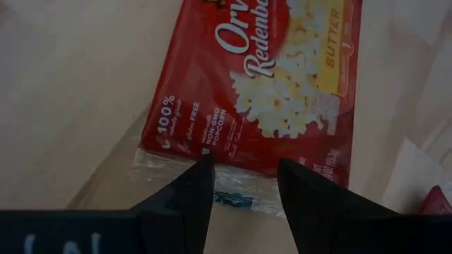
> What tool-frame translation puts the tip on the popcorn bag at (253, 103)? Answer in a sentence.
The TCP reaches the popcorn bag at (253, 103) after a tool-frame translation of 0.2 centimeters right, 2.9 centimeters up and 1.3 centimeters forward.
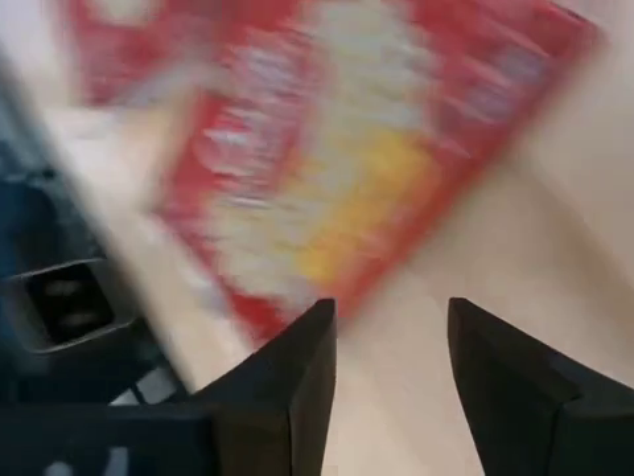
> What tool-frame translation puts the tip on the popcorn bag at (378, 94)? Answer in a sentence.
The TCP reaches the popcorn bag at (378, 94) after a tool-frame translation of 0.4 centimeters left, 5.2 centimeters up and 3.7 centimeters forward.
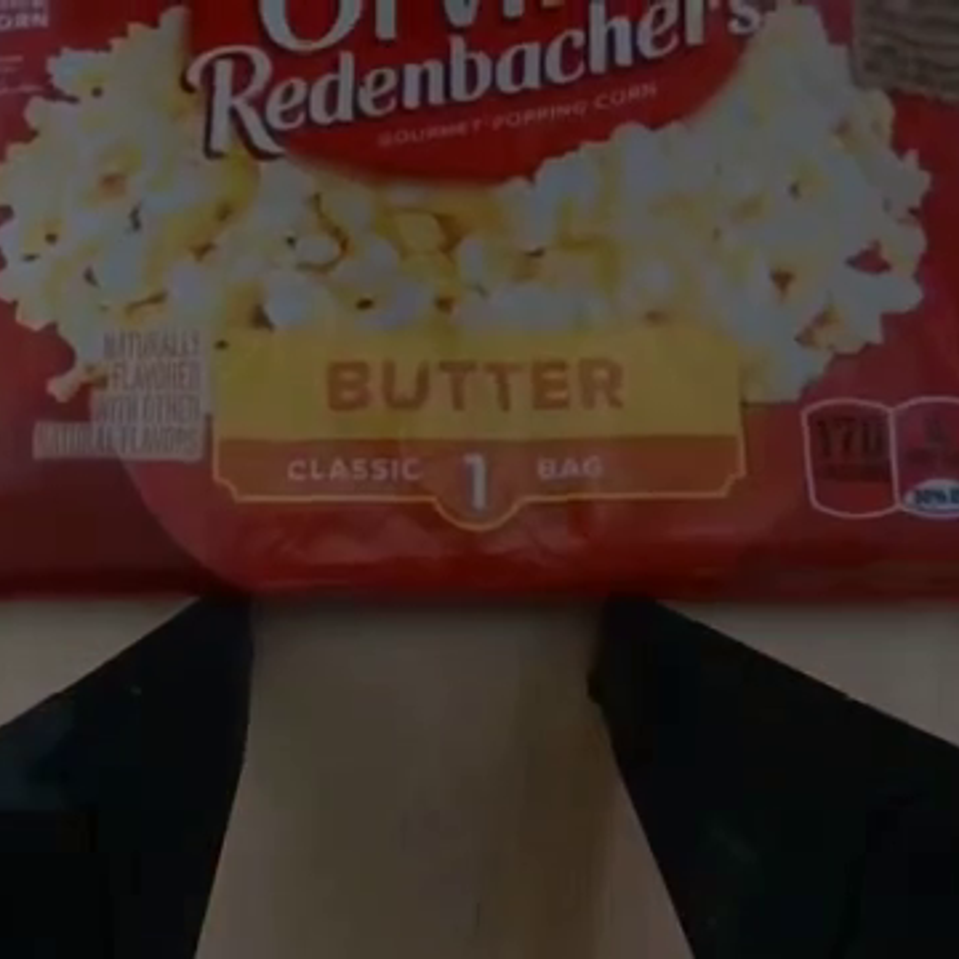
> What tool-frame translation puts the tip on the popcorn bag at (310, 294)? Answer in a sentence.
The TCP reaches the popcorn bag after a tool-frame translation of 1.6 centimeters left, 4.2 centimeters up and 0.8 centimeters forward.
